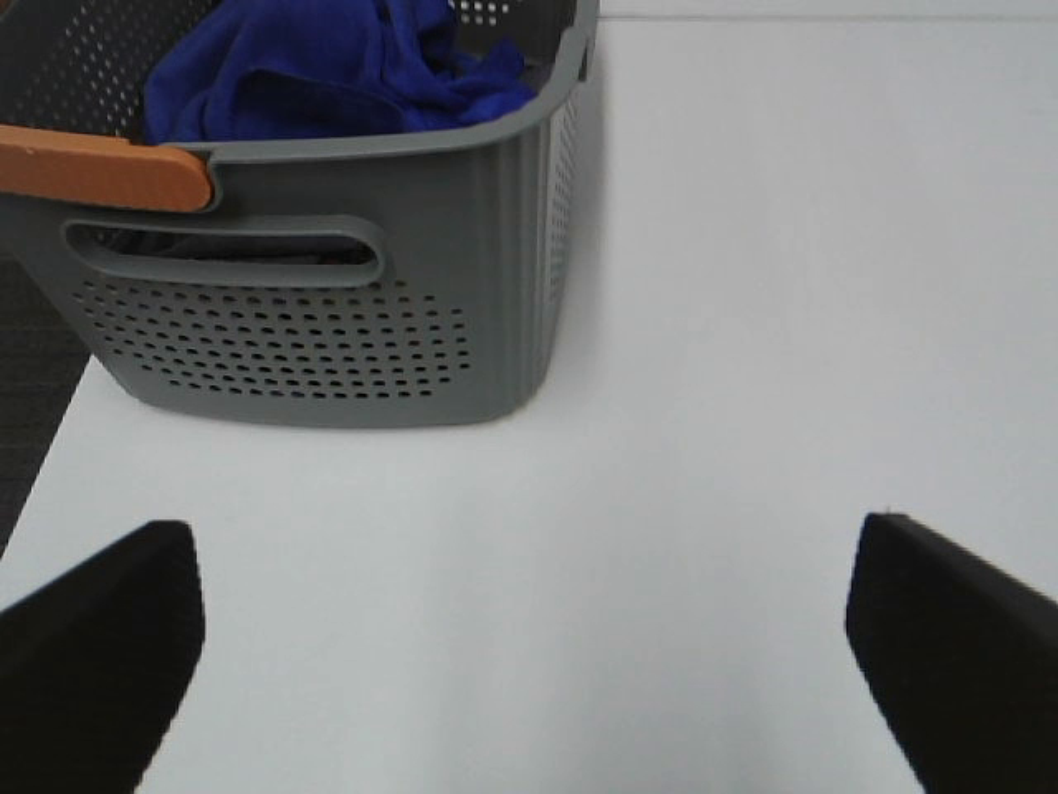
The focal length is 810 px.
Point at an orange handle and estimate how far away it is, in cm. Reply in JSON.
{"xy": [100, 172], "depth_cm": 27.1}
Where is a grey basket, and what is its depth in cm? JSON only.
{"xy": [331, 315], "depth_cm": 34.4}
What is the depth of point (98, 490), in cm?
40.6
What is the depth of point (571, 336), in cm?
46.0
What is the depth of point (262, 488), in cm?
40.4
